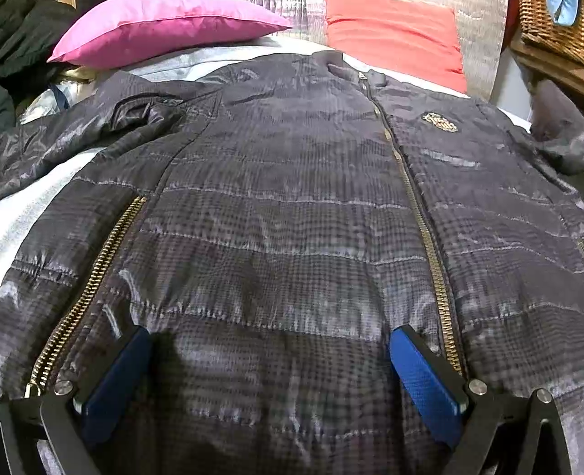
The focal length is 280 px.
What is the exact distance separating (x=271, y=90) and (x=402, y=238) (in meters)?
0.249

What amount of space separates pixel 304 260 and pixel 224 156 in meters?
0.096

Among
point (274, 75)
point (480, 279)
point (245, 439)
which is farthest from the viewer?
point (274, 75)

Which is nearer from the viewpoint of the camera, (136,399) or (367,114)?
(136,399)

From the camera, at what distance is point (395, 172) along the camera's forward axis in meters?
0.171

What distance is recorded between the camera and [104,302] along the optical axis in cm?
10.0

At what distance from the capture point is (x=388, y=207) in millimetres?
144

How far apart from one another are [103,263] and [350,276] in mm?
116

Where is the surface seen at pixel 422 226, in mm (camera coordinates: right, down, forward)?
(68, -6, 136)

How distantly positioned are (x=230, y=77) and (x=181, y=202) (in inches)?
10.76

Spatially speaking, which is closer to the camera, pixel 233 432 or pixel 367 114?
pixel 233 432

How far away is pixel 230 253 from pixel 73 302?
0.078 meters

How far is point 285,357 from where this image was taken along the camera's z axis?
0.309 feet

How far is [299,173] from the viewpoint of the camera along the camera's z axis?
0.538 feet

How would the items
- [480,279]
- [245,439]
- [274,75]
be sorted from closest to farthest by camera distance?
1. [245,439]
2. [480,279]
3. [274,75]

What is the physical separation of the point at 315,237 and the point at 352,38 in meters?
0.729

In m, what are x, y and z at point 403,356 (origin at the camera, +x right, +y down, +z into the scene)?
(0.041, 0.043, 0.090)

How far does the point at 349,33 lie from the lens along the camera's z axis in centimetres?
60.6

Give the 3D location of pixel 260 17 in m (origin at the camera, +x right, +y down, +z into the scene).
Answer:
(-0.040, -0.350, 0.344)

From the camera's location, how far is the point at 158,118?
215 mm

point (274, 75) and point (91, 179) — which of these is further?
point (274, 75)

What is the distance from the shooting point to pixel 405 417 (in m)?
0.080

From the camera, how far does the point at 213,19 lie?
0.314 m
